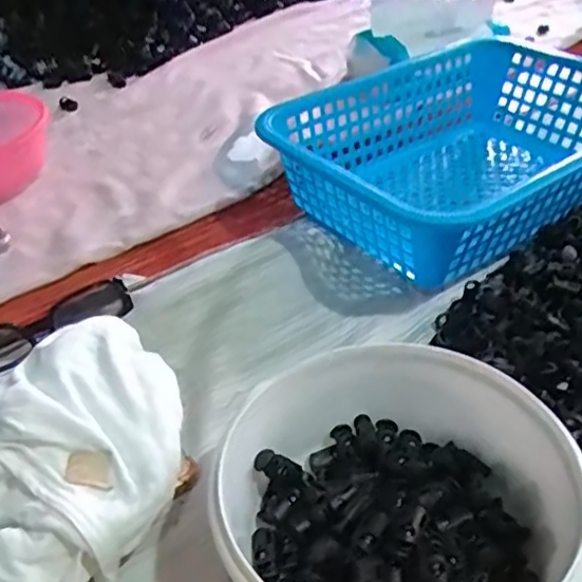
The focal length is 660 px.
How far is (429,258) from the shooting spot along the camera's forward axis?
0.46m

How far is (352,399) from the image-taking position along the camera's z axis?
36.2 cm

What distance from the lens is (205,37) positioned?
96.9 centimetres

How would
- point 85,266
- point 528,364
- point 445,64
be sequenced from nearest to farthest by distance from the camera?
point 528,364, point 85,266, point 445,64

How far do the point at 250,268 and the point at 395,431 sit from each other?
182 mm

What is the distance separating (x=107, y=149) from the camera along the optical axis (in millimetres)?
716

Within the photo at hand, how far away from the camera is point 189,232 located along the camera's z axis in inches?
22.79

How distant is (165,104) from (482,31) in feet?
1.19

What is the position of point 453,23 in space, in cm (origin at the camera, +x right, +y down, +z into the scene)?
(17.3, -28.4, 74.0)

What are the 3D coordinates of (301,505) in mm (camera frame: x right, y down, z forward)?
(5, 110, 334)

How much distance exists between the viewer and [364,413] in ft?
1.22

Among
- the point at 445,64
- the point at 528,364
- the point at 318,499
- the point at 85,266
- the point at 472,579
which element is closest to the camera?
the point at 472,579

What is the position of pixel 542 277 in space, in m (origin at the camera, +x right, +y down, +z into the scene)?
(0.166, -0.008, 0.446)

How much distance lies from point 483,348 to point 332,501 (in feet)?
0.46

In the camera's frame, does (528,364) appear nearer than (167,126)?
Yes

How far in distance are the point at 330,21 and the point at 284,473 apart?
865mm

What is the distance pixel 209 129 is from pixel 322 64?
221 mm

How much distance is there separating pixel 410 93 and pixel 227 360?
328mm

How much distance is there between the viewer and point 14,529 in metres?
0.31

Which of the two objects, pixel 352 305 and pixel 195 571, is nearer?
pixel 195 571

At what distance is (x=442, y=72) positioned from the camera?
638 millimetres

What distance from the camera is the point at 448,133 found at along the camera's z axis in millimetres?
669

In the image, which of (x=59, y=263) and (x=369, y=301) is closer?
(x=369, y=301)
